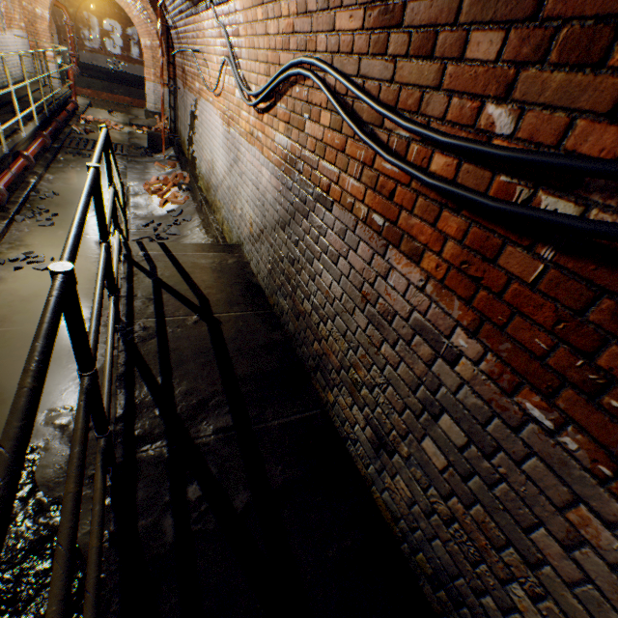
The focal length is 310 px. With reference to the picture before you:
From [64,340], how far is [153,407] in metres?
2.32

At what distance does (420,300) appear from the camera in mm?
1444

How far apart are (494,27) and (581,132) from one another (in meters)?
0.46

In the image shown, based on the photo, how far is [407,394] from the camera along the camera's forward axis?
1.58 m

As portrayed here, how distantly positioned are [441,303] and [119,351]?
2.30 m

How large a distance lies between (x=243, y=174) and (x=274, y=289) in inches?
65.9

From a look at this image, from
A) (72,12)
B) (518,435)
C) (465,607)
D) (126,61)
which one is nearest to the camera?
(518,435)

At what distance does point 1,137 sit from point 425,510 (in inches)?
308

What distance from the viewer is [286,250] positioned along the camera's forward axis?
2836mm

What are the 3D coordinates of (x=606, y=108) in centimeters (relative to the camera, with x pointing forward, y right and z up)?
(78, 75, 50)

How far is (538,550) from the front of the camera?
1.07 m

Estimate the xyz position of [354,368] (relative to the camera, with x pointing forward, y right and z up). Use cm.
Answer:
(199, 29, -38)

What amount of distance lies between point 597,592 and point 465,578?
1.84ft

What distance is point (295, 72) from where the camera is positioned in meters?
2.14

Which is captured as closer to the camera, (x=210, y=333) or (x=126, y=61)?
(x=210, y=333)

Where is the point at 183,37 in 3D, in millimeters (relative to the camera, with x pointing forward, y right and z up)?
(6625, -2681, 5828)

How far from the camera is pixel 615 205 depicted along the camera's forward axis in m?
0.79

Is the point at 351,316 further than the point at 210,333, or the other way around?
the point at 210,333

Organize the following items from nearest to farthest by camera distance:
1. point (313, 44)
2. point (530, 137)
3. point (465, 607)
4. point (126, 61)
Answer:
point (530, 137)
point (465, 607)
point (313, 44)
point (126, 61)

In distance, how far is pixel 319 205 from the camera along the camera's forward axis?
2219 mm

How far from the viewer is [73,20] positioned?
69.6 ft

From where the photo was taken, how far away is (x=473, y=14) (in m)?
1.02

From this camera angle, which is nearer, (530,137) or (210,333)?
(530,137)
